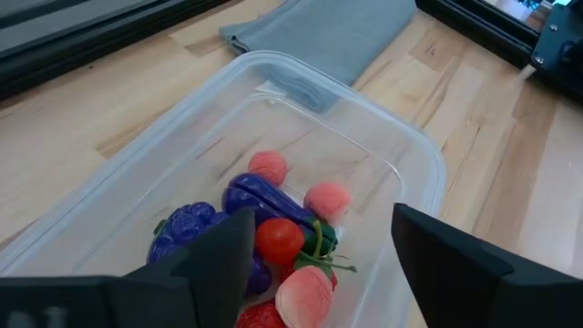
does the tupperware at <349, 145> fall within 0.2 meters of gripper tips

yes

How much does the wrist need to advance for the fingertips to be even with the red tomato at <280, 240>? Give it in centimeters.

3.3 centimeters

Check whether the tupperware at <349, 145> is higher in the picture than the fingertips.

yes

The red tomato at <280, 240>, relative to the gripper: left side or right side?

left

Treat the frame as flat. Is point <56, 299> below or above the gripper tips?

below

